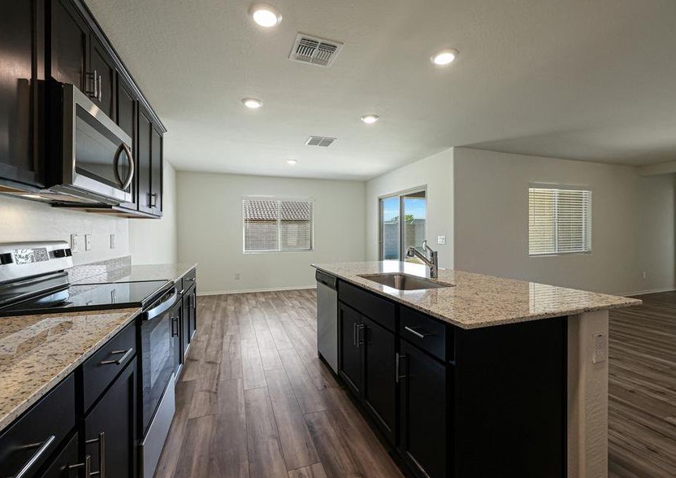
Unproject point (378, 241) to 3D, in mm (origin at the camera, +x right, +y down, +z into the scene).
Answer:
(877, 62, 6773)

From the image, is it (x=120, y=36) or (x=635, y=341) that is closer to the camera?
(x=120, y=36)

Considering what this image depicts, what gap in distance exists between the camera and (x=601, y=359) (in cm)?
139

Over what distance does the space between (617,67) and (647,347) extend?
2775mm

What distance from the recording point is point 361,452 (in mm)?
1757

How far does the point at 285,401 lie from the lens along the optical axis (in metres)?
2.29

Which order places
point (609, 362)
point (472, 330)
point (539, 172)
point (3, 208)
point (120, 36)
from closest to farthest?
point (472, 330) → point (3, 208) → point (120, 36) → point (609, 362) → point (539, 172)

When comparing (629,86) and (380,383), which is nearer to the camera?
(380,383)

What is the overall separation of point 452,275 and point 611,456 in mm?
1323

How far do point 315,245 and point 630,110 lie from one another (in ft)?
17.6

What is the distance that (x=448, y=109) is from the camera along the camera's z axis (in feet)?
10.2

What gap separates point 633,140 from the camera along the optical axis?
13.9 ft

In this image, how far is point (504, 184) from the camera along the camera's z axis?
188 inches

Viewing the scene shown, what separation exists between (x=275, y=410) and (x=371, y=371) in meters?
0.78

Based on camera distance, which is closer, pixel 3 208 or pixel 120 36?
pixel 3 208

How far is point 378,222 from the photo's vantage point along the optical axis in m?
6.81

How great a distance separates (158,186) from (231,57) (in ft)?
5.52

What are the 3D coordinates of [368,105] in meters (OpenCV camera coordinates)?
(0.29, -1.28, 3.00)

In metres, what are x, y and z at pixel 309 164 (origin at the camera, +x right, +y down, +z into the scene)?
(-0.49, -1.31, 5.54)

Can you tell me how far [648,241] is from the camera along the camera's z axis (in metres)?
5.99

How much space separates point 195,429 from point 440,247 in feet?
12.7

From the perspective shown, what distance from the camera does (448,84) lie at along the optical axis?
2577 mm

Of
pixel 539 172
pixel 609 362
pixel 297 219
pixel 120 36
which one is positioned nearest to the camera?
pixel 120 36
